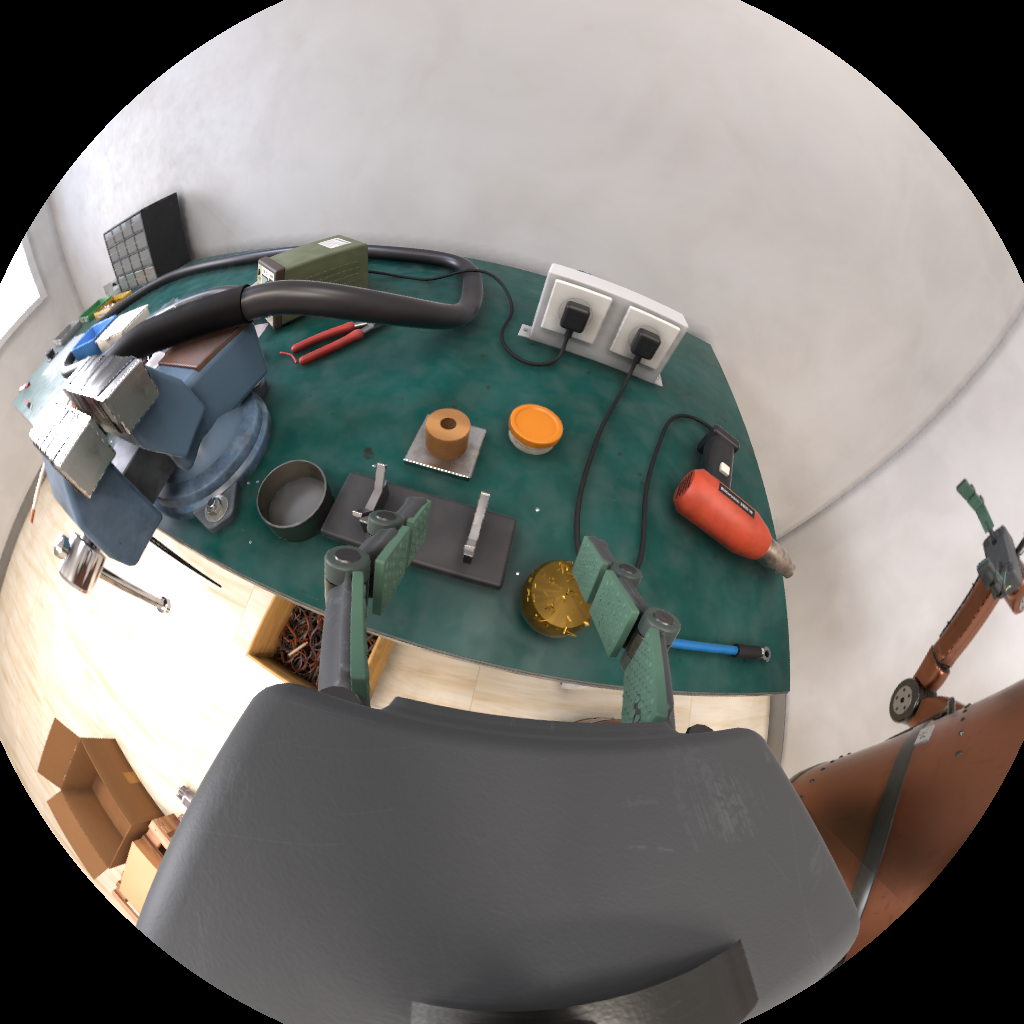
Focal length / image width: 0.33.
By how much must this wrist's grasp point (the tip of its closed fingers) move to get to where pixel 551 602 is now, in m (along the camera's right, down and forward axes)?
(0.034, 0.050, 0.083)

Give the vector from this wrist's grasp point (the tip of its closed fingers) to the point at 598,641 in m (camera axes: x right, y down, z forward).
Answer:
(0.081, 0.096, 0.112)

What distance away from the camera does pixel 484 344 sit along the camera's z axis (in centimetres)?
45.8

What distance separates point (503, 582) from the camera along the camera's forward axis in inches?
11.11

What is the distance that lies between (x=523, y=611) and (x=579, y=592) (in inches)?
1.90

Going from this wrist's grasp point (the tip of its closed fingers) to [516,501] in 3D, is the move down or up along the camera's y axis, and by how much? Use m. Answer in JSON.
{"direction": "up", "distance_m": 0.030}

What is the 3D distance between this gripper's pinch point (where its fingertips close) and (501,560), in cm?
12.1

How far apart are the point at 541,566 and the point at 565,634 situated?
0.193 ft

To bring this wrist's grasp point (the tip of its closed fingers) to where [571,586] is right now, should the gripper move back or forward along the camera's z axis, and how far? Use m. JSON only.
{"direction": "forward", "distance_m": 0.091}

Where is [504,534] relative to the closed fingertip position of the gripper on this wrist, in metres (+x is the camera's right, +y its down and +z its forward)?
(-0.003, 0.000, 0.132)

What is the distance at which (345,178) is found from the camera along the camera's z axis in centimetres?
46.4

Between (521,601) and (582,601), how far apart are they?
0.05 metres

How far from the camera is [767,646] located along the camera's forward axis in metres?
0.31

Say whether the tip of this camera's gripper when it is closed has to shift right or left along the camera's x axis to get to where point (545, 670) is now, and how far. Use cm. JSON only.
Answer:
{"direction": "right", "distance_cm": 3.2}

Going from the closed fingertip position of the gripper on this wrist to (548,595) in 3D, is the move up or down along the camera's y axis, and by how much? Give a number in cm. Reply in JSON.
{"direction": "down", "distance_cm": 4.4}

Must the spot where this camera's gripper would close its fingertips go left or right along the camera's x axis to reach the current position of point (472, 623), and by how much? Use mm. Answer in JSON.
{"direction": "left", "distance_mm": 29}

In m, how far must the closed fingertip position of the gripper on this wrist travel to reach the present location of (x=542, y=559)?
0.15

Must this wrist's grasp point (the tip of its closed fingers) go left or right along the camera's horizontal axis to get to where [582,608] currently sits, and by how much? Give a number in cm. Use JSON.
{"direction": "right", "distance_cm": 5.9}

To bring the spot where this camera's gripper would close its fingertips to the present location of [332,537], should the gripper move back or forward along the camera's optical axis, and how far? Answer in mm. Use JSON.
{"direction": "forward", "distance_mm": 98}

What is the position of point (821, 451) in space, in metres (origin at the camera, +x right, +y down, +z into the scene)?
(1.122, -0.219, 0.847)
